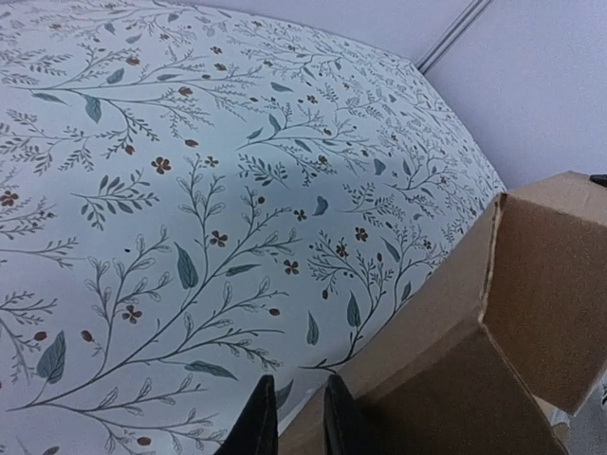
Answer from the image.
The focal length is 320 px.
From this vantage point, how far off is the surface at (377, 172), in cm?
Around 39.0 centimeters.
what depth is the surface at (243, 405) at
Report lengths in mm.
Roughly 185 millimeters from the viewpoint.
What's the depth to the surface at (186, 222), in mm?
Maybe 234 millimeters.
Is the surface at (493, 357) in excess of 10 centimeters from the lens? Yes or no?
No.
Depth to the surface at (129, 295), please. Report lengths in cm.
I'd say 18.6 centimeters.
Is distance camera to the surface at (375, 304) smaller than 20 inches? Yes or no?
Yes.
